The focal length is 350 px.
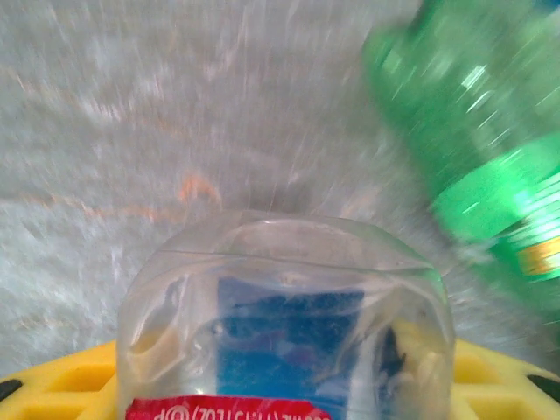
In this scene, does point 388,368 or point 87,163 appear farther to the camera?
point 87,163

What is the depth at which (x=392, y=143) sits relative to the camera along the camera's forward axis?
160 millimetres

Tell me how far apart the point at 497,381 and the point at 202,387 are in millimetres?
53

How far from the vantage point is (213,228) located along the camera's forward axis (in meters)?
0.160

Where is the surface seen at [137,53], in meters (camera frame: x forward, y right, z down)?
(0.160, -0.065, -0.074)

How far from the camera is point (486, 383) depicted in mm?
64

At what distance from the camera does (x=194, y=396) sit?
60 millimetres

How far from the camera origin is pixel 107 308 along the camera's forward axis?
16.2cm

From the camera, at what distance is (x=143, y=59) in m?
0.160

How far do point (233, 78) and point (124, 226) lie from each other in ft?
0.282

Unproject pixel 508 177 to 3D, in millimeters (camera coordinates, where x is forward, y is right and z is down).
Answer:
(108, 74, -11)

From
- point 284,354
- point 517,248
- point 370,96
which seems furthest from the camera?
point 370,96

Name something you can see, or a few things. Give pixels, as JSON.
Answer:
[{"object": "green bottle", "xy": [490, 141]}, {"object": "clear plastic bottle", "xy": [284, 280]}]

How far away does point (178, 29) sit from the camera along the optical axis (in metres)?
0.160

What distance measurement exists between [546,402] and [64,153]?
187mm

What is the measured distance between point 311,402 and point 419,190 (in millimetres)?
124

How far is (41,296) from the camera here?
0.162 m
